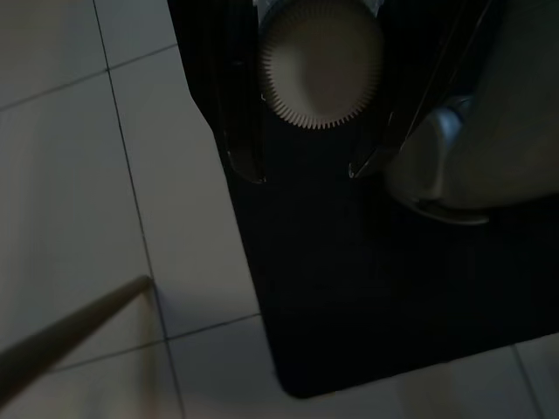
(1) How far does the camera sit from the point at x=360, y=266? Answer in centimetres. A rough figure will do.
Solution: 59 centimeters
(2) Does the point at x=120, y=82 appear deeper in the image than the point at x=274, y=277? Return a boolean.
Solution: True
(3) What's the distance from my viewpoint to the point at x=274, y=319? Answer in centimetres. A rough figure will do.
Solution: 61 centimeters
